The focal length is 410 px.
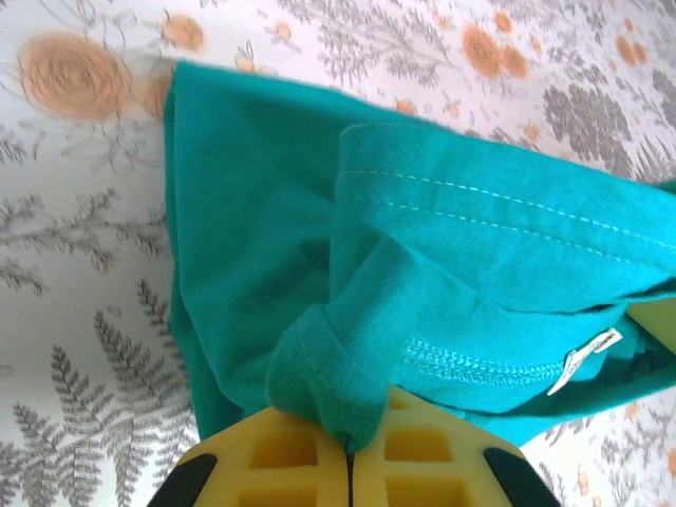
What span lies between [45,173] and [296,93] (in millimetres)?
118

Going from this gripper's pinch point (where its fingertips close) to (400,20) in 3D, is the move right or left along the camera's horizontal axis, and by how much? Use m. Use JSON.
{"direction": "right", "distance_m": 0.040}

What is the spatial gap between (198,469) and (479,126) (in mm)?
304

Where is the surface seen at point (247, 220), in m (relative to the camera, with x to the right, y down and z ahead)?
(-0.041, -0.015, 0.178)

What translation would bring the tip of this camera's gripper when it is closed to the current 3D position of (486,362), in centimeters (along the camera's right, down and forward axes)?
(3.5, -0.7, 1.0)

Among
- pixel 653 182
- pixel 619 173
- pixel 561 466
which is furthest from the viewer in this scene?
pixel 653 182

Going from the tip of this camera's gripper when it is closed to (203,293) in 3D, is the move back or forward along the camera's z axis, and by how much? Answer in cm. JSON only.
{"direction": "forward", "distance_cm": 6.8}

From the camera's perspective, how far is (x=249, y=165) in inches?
7.43

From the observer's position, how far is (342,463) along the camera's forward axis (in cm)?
6.2

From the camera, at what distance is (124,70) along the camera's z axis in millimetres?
184

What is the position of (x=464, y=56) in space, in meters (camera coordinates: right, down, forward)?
(0.096, -0.154, 0.318)

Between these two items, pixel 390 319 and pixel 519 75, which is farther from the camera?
pixel 519 75

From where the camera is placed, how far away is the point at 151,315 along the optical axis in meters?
0.167

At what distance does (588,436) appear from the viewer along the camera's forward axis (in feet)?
0.949

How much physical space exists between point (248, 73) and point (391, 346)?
0.595 ft

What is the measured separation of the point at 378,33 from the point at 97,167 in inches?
7.84

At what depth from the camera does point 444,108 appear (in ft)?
0.955

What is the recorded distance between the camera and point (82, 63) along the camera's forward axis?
0.176 m

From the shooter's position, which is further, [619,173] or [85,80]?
[619,173]

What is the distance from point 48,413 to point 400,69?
0.268 m

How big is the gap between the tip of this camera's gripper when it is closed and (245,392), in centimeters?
6.5

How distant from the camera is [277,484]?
59 millimetres

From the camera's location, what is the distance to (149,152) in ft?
0.597

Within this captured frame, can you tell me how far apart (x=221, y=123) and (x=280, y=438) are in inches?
6.15

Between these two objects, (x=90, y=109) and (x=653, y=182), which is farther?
(x=653, y=182)

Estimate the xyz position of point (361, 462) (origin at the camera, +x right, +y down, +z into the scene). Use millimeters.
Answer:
(3, 32, 62)

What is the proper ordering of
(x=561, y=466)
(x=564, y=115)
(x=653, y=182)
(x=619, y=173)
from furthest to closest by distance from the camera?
(x=653, y=182) → (x=619, y=173) → (x=564, y=115) → (x=561, y=466)
